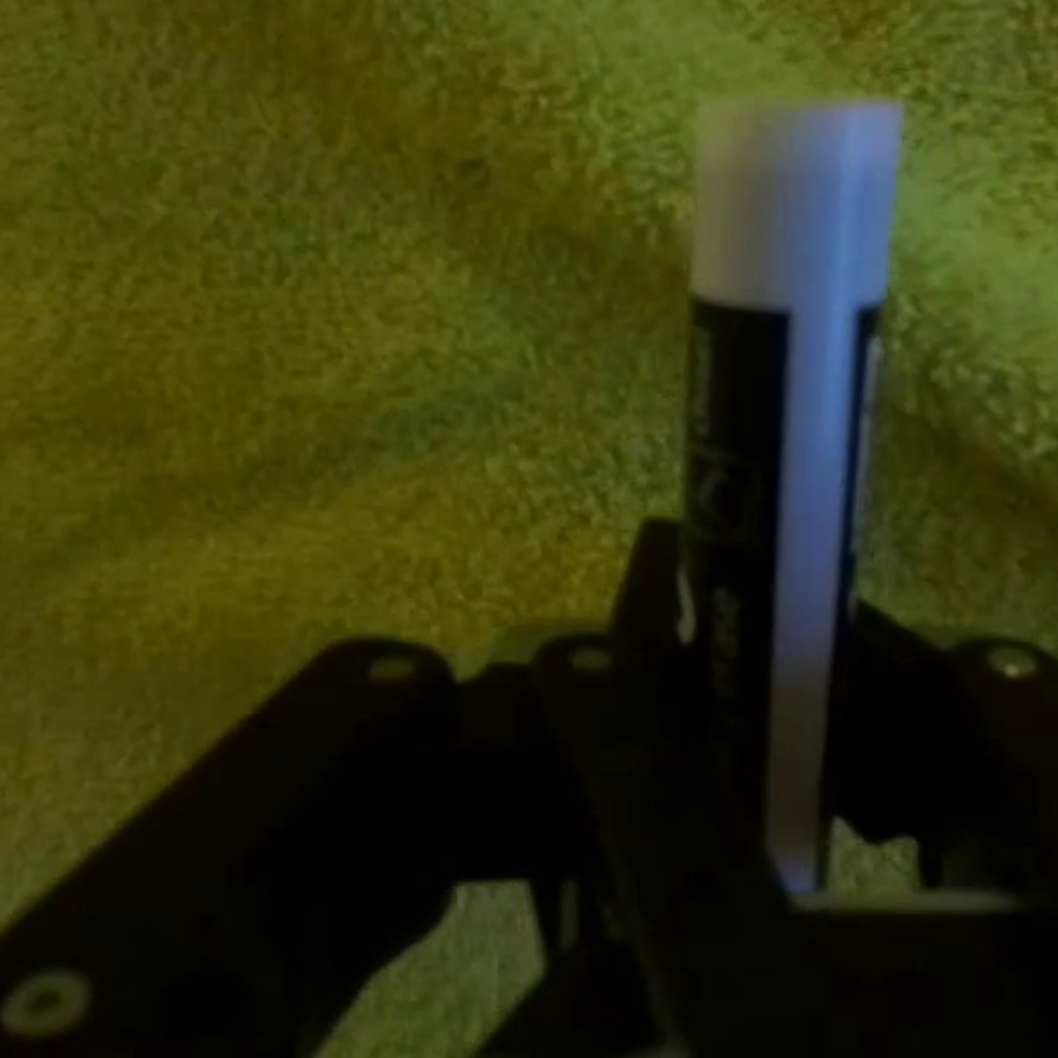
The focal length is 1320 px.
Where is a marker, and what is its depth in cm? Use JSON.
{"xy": [795, 158], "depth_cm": 11.5}
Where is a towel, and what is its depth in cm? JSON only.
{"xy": [182, 74], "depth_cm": 19.9}
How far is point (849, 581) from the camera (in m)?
0.130
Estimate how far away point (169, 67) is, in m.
0.199
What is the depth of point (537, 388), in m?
0.190
